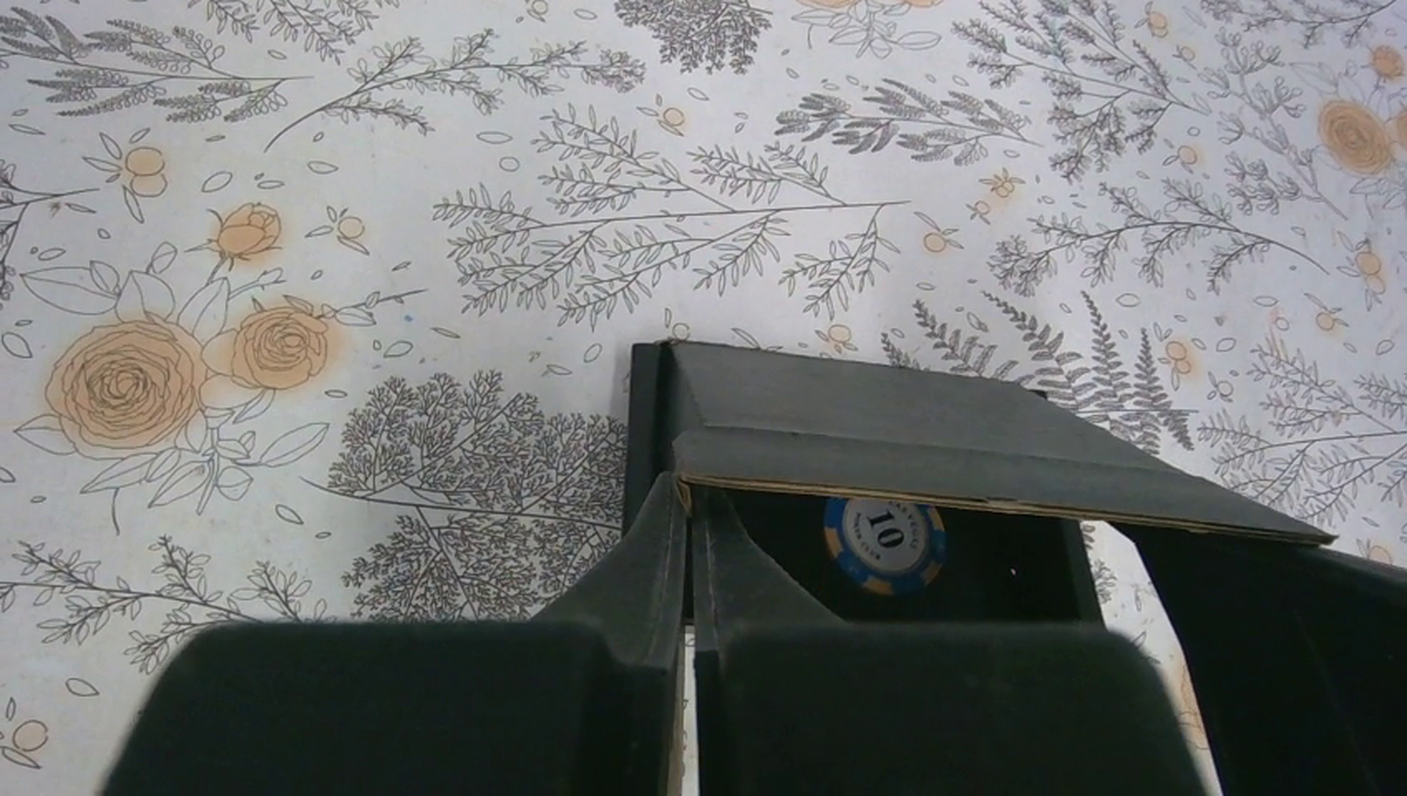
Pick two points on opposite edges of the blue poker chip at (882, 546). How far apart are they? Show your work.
Actual size ≈ 3.6 cm
Edge pixels: (828, 546), (944, 546)
Apparent size = 944 - 828 = 116 px
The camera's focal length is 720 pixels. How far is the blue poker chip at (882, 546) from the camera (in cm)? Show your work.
Depth = focal length * actual size / apparent size = 720 * 3.6 / 116 = 22.3 cm
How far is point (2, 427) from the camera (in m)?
0.194
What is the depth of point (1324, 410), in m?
0.283
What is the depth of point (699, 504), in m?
0.127
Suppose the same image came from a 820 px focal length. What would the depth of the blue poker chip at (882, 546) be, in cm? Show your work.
Depth = focal length * actual size / apparent size = 820 * 3.6 / 116 = 25.4 cm
